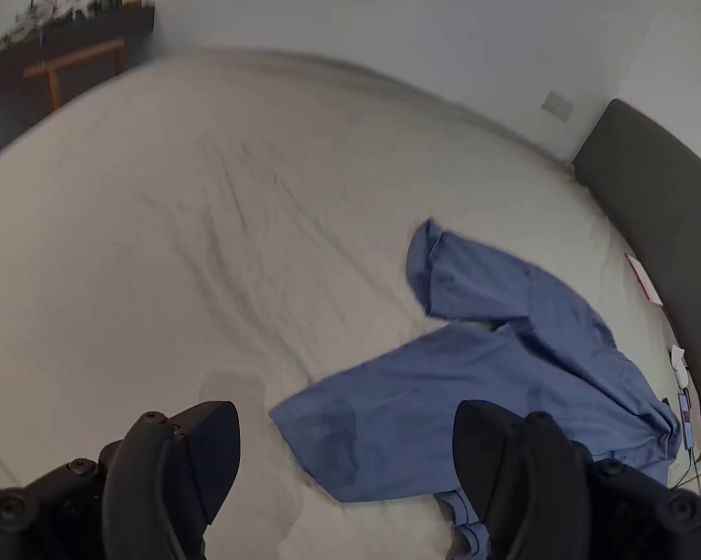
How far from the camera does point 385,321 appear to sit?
29.7 cm

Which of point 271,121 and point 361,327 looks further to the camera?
point 271,121

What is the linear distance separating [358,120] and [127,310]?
623 millimetres

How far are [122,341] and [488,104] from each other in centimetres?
149.3

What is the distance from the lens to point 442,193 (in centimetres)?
50.4

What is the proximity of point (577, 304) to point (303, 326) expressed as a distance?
458 millimetres

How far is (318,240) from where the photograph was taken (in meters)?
0.342

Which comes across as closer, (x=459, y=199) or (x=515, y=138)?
(x=459, y=199)

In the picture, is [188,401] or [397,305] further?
[397,305]

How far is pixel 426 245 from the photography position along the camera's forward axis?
382mm

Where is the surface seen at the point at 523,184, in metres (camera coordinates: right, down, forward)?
(0.492, -0.269, 0.700)

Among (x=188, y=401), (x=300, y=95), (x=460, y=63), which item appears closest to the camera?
(x=188, y=401)

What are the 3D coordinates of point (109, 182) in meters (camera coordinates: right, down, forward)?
(-0.350, -0.141, 0.308)

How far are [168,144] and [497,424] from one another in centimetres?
54.7

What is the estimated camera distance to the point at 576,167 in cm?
112.7

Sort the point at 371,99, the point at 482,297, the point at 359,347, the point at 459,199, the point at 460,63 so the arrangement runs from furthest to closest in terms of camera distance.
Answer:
the point at 460,63 > the point at 371,99 > the point at 459,199 > the point at 482,297 > the point at 359,347

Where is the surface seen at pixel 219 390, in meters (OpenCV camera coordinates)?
(-0.106, 0.090, 0.209)

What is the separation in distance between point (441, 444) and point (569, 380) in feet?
0.746

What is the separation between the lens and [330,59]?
1.006 meters

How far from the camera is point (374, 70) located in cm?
103.3

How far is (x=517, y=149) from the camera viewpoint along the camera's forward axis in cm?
94.4

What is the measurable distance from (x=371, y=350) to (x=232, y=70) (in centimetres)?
95.0

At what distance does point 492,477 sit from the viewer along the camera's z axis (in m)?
0.068
